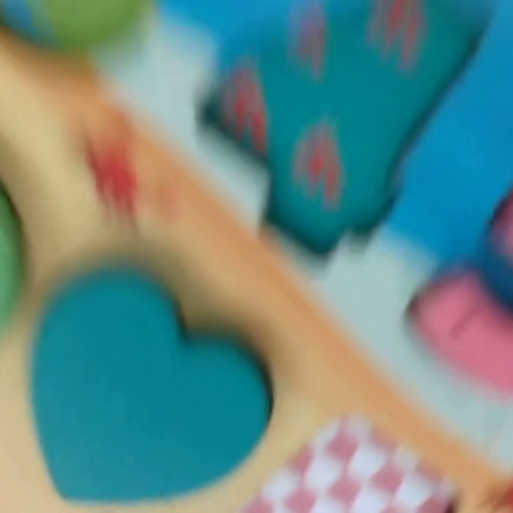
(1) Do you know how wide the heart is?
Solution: 36 millimetres.
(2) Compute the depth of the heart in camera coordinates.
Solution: 164 millimetres.
